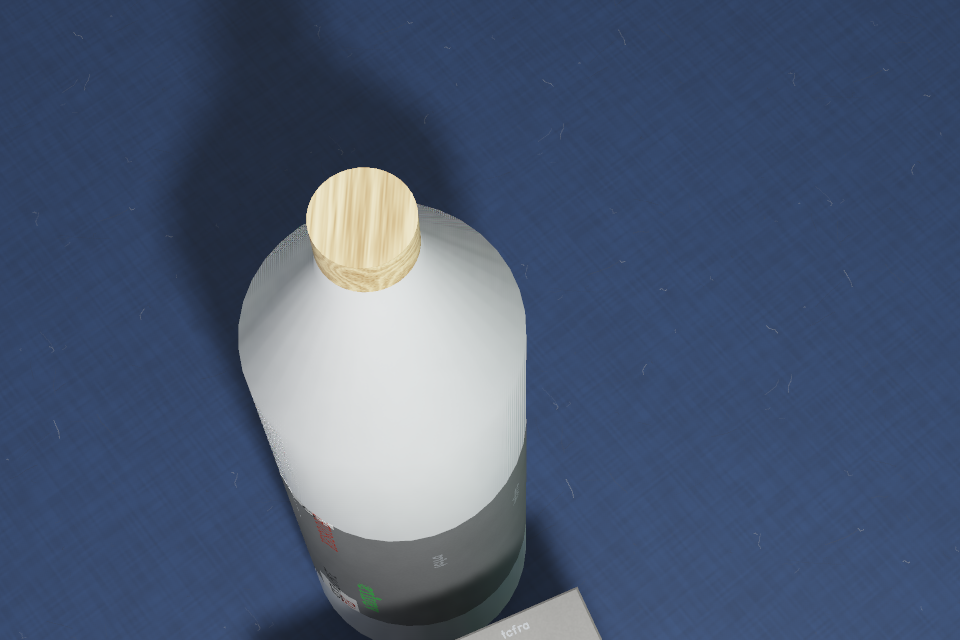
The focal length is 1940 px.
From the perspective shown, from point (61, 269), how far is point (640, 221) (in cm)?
25.7

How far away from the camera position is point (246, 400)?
2.730 ft

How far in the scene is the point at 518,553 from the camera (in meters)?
0.76

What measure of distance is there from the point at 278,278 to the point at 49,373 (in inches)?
11.87

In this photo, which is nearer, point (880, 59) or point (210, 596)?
point (210, 596)

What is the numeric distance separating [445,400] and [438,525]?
0.280 ft

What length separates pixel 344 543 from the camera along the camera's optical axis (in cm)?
66.2

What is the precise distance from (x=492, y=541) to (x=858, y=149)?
29.0cm

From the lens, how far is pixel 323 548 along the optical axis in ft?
2.27

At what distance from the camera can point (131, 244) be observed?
862 millimetres

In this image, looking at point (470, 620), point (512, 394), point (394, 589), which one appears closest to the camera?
point (512, 394)

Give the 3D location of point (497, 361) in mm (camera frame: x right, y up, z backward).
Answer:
(5, -12, -575)

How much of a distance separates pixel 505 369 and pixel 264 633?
260 millimetres

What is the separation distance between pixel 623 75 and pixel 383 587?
29.9 centimetres

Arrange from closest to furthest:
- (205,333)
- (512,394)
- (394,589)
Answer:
(512,394), (394,589), (205,333)

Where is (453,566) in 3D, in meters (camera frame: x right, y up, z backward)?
(-0.009, -0.087, -0.688)

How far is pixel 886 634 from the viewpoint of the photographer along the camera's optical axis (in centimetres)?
78.7

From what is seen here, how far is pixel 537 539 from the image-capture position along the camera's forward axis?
2.642 feet

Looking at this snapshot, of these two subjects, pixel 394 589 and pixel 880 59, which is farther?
pixel 880 59

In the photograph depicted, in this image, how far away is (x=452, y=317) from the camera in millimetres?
554

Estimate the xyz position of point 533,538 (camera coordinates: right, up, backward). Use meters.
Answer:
(0.022, -0.091, -0.806)

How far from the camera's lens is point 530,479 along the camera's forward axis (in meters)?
0.82
